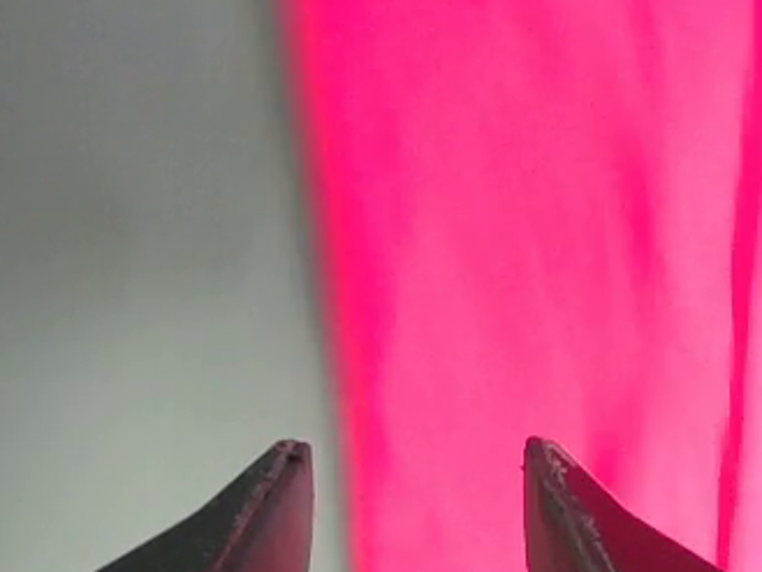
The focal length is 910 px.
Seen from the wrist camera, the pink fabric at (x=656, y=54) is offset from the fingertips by 6 cm right.
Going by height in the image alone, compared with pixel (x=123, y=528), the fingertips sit higher.
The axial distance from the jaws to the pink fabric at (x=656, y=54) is 11 cm.
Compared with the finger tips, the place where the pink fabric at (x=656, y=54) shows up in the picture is higher.
